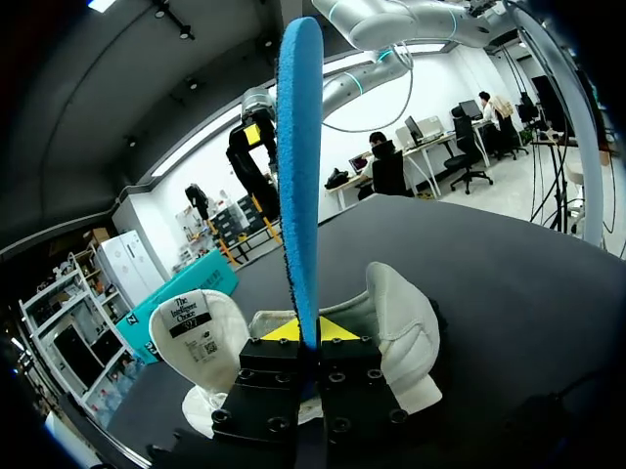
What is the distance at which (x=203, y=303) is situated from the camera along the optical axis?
128 mm

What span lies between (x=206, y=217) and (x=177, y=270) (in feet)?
4.344

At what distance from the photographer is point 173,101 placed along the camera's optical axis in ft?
7.199

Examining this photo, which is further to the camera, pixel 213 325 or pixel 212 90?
pixel 212 90

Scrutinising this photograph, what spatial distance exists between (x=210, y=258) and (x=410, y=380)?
68.9cm

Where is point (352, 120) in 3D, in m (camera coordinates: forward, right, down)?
(2.854, 0.657, -1.895)

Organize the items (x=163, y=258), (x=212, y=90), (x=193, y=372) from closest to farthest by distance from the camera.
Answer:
(x=193, y=372) → (x=212, y=90) → (x=163, y=258)

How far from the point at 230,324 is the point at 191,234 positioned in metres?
3.806

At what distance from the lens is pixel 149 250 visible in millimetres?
2684

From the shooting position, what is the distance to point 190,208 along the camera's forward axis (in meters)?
3.192

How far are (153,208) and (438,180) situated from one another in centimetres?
529.2

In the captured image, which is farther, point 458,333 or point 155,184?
point 155,184

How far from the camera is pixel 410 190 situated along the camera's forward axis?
3205mm

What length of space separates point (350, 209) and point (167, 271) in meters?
3.308

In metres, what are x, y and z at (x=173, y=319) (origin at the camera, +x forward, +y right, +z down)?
(0.110, -0.093, 0.054)

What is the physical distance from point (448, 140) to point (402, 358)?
140.79 inches

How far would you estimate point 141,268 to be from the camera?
7.769ft

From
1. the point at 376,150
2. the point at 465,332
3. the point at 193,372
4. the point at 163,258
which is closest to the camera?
the point at 193,372

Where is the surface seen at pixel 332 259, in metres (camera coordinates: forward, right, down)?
(0.507, 0.051, 0.049)

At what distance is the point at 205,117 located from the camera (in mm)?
2528

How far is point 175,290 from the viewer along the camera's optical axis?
0.421 metres

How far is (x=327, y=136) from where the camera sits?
2915 millimetres

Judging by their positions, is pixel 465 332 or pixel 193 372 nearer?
pixel 193 372
